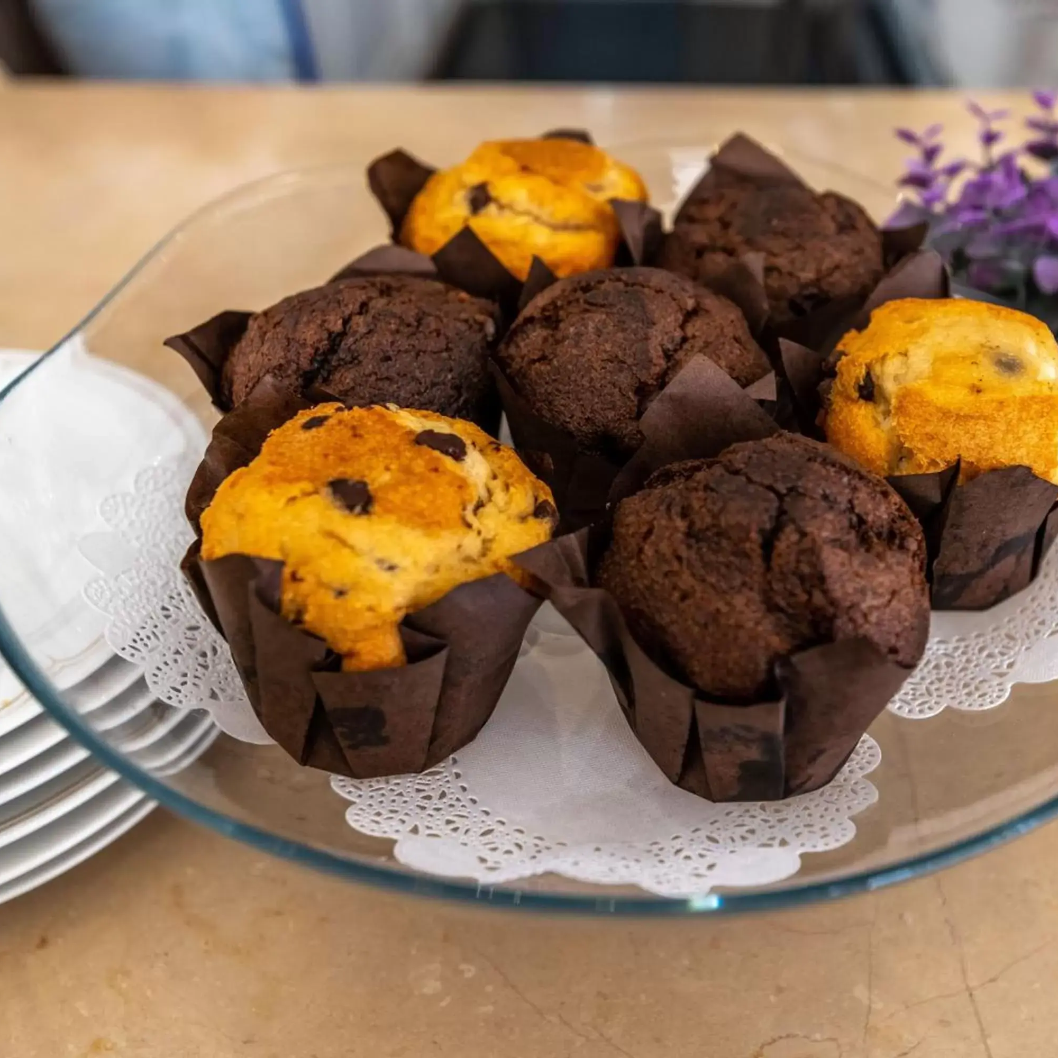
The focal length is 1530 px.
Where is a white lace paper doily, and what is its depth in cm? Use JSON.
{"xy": [582, 735], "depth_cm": 35.9}
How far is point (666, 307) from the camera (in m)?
0.398
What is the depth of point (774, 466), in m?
0.343
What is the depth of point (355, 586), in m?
0.326
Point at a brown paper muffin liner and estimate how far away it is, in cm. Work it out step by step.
Location: (309, 665)
Edges: (189, 491), (465, 744)
Apparent span = √((465 − 189)² + (744 − 491)²) = 374 px
Actual span ≈ 8.2 cm
Depth = focal length × actual span / apparent span = 1530 × 8.2 / 374 = 33.5 cm
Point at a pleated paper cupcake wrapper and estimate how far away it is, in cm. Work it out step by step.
Location: (712, 725)
Edges: (519, 563), (849, 754)
Apparent span = √((849 − 519)² + (754 − 563)²) = 381 px
Actual span ≈ 8.2 cm
Depth = focal length × actual span / apparent span = 1530 × 8.2 / 381 = 32.9 cm
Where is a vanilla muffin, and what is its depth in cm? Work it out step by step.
Location: (376, 519)
Edges: (204, 538), (550, 500)
Apparent span = √((550 − 204)² + (538 − 500)²) = 348 px
Actual span ≈ 7.6 cm
Depth = focal length × actual span / apparent span = 1530 × 7.6 / 348 = 33.4 cm
